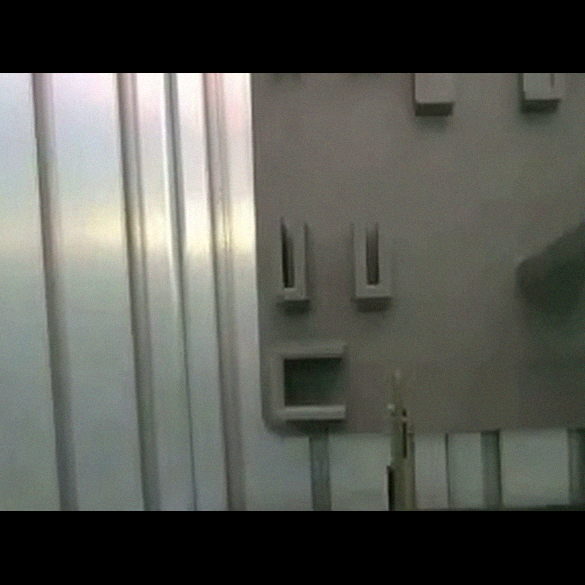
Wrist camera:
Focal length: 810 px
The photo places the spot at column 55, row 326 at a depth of 38.7 centimeters.
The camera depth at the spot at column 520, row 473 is 36.0 centimeters.
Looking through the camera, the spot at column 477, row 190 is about 36.9 centimeters away.
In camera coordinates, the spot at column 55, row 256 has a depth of 39.0 centimeters.
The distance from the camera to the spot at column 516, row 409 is 35.9 centimeters.
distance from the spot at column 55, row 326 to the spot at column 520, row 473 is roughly 22.6 centimeters
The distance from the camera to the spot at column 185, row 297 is 38.3 centimeters.
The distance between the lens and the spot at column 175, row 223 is 38.8 centimeters.
